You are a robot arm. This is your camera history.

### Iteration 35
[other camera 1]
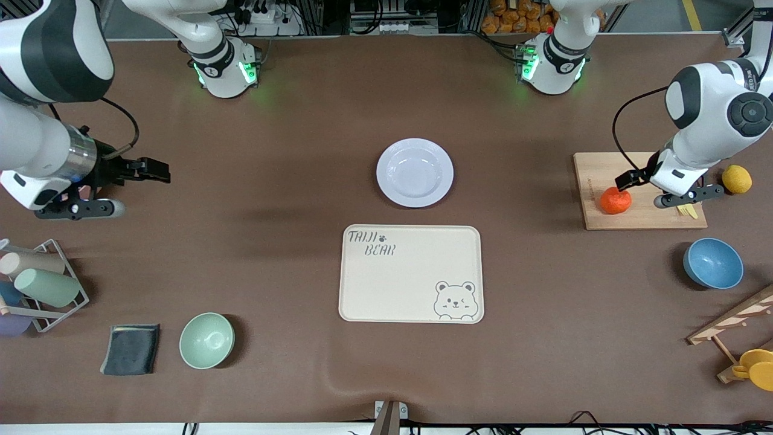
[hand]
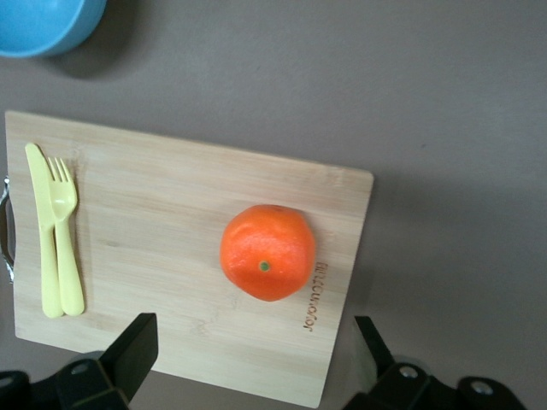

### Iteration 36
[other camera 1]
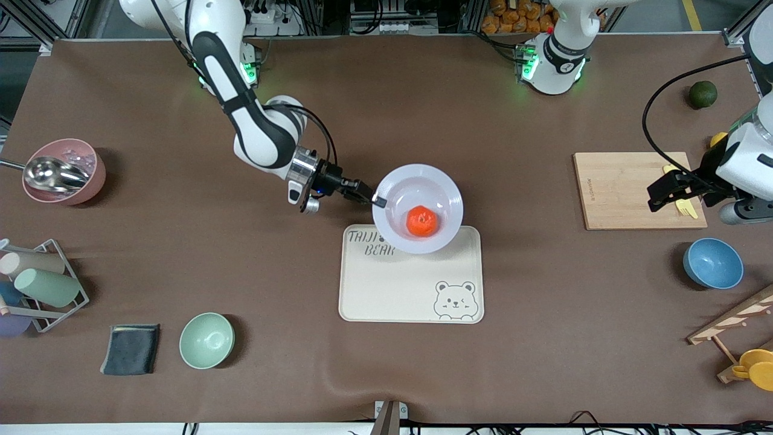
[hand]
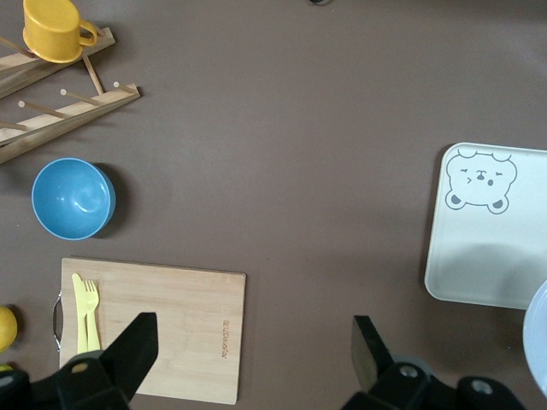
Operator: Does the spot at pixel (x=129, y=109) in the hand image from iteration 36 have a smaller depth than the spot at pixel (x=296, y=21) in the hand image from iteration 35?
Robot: No
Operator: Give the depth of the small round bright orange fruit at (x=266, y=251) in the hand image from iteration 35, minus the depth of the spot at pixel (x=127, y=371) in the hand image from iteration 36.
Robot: 12.0 cm
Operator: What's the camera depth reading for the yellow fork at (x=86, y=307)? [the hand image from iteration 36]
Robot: Approx. 59.0 cm
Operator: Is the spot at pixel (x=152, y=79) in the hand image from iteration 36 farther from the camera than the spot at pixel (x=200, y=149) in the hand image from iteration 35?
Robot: Yes
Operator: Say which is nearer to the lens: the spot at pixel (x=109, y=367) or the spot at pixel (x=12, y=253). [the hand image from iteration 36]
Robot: The spot at pixel (x=109, y=367)
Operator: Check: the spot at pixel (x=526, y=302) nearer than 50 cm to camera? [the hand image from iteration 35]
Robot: Yes
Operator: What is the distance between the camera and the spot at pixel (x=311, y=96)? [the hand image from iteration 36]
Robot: Approx. 56.0 cm
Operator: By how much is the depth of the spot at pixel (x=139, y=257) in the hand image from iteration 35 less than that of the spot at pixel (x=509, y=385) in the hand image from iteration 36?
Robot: 25.7 cm
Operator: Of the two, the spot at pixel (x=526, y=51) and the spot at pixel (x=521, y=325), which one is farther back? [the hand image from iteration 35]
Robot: The spot at pixel (x=521, y=325)
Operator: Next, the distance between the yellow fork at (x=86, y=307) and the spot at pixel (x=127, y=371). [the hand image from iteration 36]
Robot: Approx. 56.2 cm
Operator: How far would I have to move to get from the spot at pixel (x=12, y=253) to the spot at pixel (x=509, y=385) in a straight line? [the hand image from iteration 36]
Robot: Approx. 92.3 cm
